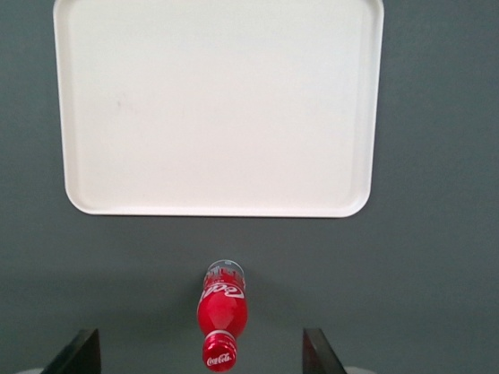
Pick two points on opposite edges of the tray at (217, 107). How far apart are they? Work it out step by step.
Real size ≈ 38.2 cm
Edges: (60, 108), (376, 108)
Apparent size = 376 − 60 = 316 px
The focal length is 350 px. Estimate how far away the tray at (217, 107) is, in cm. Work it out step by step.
Depth = focal length × real size ÷ apparent size = 350 × 38.2 ÷ 316 = 42.3 cm
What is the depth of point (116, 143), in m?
0.425
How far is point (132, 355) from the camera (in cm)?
47.5
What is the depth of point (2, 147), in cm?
42.8
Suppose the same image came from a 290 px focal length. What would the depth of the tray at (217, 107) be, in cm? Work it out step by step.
Depth = focal length × real size ÷ apparent size = 290 × 38.2 ÷ 316 = 35.1 cm
